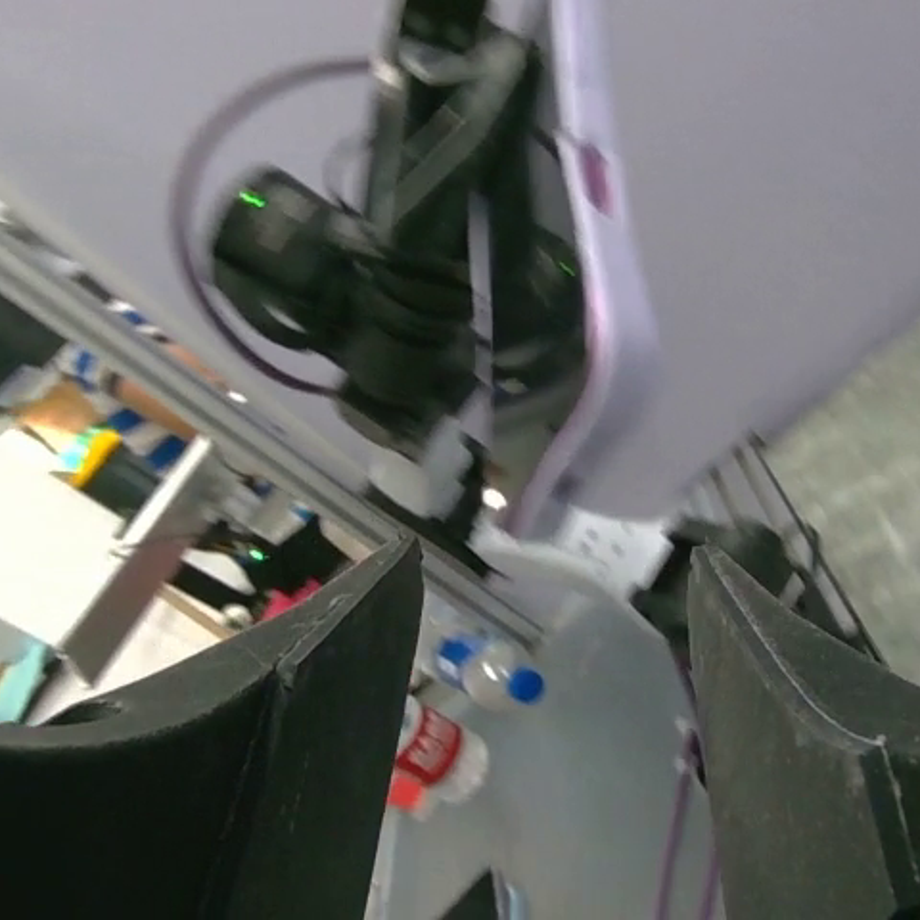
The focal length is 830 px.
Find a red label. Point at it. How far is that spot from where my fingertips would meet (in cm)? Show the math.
Where the fingertips would meet: at (550, 560), depth ≈ 14.9 cm
Red label: at (428, 756), depth ≈ 73.3 cm
Forward = object depth - fingertip depth = 73.3 - 14.9 = 58.4 cm
Right of the fingertips ≈ -13.0 cm
Down from the fingertips ≈ 24.7 cm
Straight-line distance = √(forward² + right² + down²) = √(58.4² + (-13.0)² + 24.7²) = 64.7 cm
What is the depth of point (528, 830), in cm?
66.8
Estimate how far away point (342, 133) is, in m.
0.67
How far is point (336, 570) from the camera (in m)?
1.42
